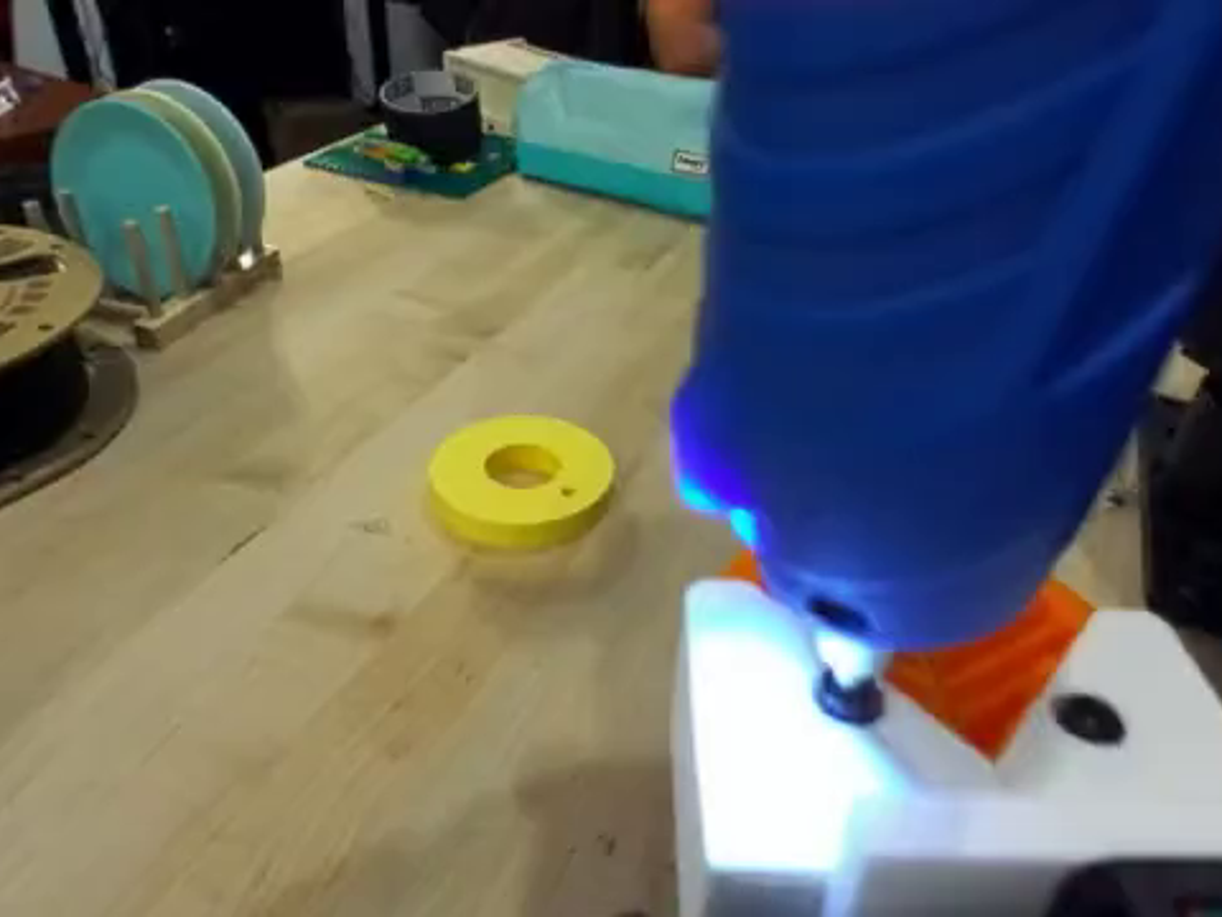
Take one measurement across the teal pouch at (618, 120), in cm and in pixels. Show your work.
Actual size: about 10.1 cm
Opposite edges: (608, 193), (626, 70)
Size in pixels = sqrt((626 - 608)^2 + (193 - 70)^2) = 124 px
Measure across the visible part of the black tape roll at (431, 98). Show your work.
Actual size: about 7.9 cm
Opposite edges: (385, 118), (479, 118)
Size in pixels = 479 - 385 = 94 px
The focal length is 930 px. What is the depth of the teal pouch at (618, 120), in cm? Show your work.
Depth = focal length * actual size / size in pixels = 930 * 10.1 / 124 = 75.8 cm
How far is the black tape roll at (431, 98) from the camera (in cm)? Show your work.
Depth = focal length * actual size / size in pixels = 930 * 7.9 / 94 = 78.2 cm
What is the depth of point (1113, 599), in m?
0.42
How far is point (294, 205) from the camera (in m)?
0.75
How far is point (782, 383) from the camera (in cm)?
10.6
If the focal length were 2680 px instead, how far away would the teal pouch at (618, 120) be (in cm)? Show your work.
Depth = focal length * actual size / size in pixels = 2680 * 10.1 / 124 = 218.3 cm
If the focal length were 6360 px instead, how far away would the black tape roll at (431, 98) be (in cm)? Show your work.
Depth = focal length * actual size / size in pixels = 6360 * 7.9 / 94 = 534.5 cm
